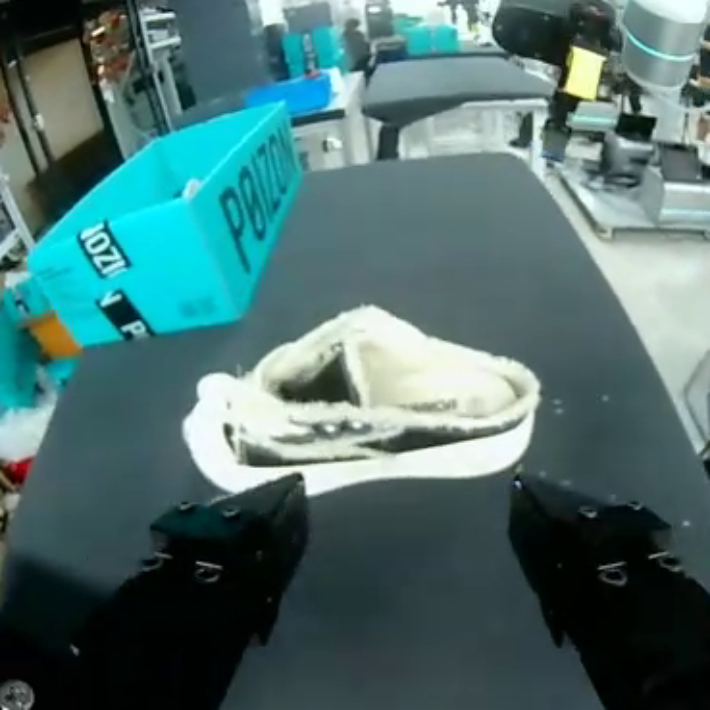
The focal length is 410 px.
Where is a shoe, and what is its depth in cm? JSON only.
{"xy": [381, 374], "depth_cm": 28.7}
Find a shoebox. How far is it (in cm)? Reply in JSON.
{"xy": [162, 253], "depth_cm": 35.2}
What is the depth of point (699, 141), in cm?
161.8
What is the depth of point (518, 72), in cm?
143.5
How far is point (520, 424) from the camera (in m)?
0.263
